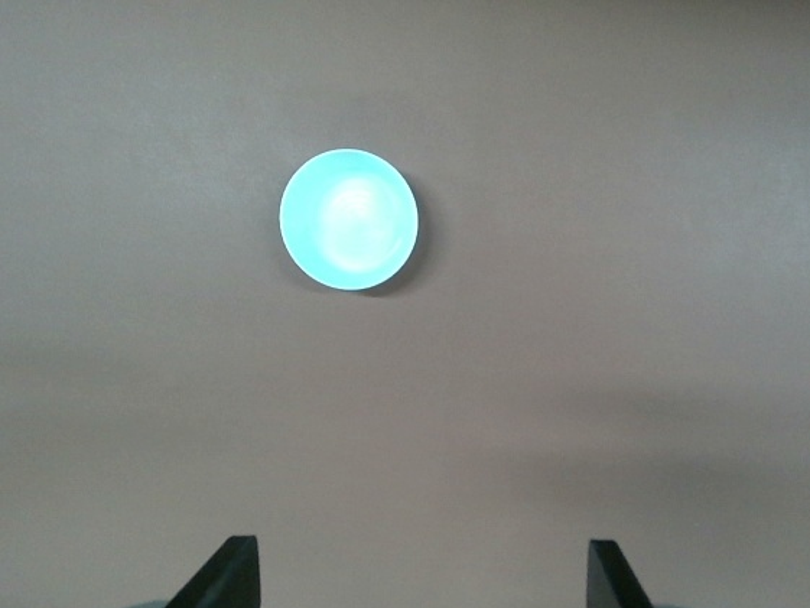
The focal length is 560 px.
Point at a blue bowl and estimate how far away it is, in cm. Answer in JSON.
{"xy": [348, 220], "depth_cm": 52.1}
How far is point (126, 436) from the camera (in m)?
0.557
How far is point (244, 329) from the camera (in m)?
0.542
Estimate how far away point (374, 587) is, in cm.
59.0
